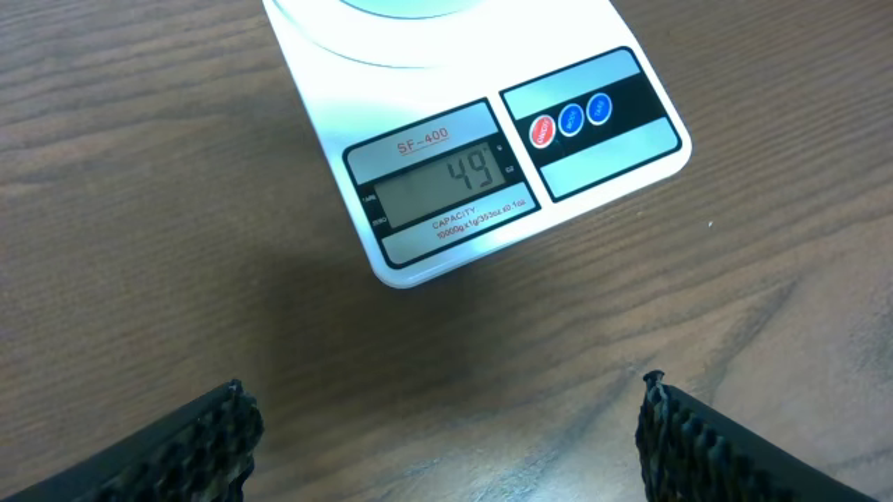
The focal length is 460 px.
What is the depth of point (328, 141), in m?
0.189
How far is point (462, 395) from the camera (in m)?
0.181
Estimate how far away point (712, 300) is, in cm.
19.7
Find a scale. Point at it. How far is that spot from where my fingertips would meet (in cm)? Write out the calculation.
Where the fingertips would meet: at (445, 412), depth ~ 9.5 cm
Scale: at (494, 117), depth ~ 19.7 cm
Forward = object depth - fingertip depth = 19.7 - 9.5 = 10.2 cm
Right of the fingertips ~ 2.1 cm
Down from the fingertips ~ -9.2 cm
Straight-line distance = sqrt(forward**2 + right**2 + down**2) = sqrt(10.2**2 + 2.1**2 + (-9.2)**2) = 13.9 cm
